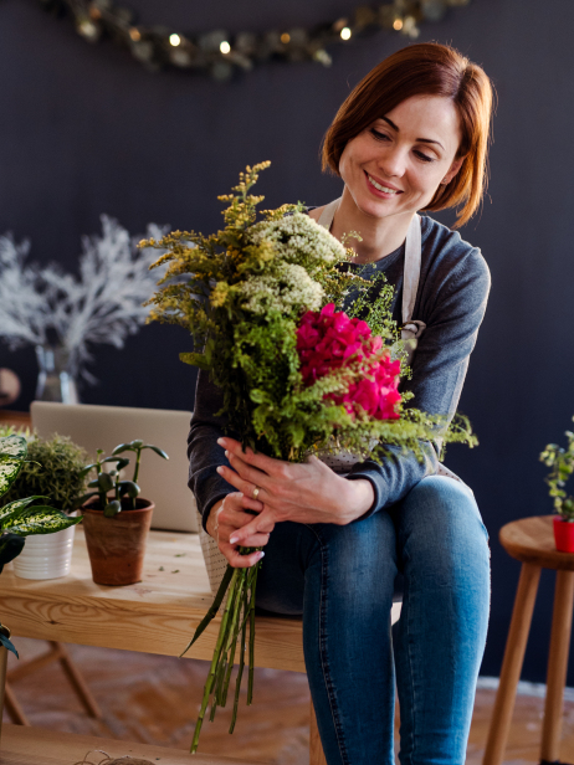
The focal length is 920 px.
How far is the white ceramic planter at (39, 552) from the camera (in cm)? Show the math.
Endpoints: (11, 563), (70, 563)
Physical size ≈ 10.5 cm
Size in the image = 70 − 11 = 59 px
Depth = focal length × physical size ÷ size in the image = 920 × 10.5 ÷ 59 = 163.7 cm
